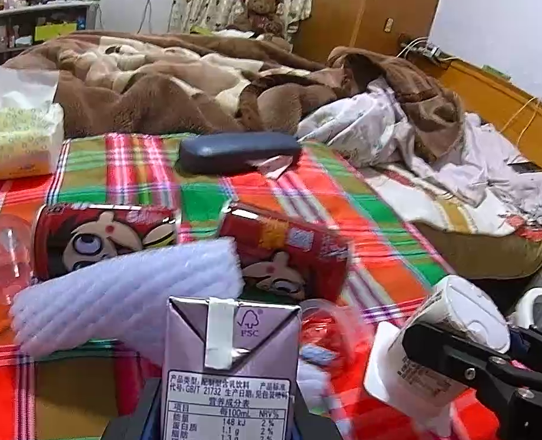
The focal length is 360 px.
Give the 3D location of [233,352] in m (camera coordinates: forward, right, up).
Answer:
(0.087, -0.009, -0.033)

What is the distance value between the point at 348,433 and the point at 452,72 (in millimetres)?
2108

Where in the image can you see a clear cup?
[4, 256]

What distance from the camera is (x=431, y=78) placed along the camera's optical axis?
1.18 m

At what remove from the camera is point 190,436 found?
7.7cm

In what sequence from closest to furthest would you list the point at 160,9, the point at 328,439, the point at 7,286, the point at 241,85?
the point at 328,439 < the point at 7,286 < the point at 241,85 < the point at 160,9

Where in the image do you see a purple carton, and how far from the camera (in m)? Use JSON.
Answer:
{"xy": [227, 409], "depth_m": 0.081}

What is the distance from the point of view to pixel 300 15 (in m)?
2.34

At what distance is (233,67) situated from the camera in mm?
971

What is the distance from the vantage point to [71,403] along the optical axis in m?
0.13

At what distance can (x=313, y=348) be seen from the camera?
0.603ft

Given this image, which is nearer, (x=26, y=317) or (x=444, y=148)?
(x=26, y=317)

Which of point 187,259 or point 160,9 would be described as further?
point 160,9

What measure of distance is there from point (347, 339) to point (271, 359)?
0.12m

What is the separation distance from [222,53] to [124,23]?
1258 mm

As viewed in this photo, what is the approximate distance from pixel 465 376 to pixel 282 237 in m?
0.13

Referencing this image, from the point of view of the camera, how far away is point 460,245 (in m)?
0.78

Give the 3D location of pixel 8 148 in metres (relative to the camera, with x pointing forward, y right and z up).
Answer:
(0.259, -0.228, 0.077)

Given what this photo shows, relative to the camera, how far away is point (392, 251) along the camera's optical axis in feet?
1.06
